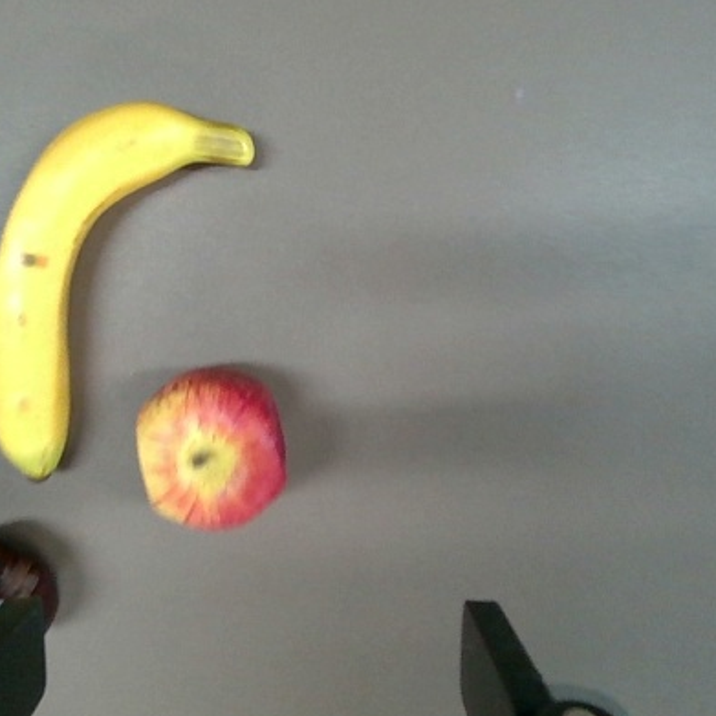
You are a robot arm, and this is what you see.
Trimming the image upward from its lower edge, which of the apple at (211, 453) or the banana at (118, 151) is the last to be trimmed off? the banana
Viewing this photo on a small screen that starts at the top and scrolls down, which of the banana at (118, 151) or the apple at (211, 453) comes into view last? the apple
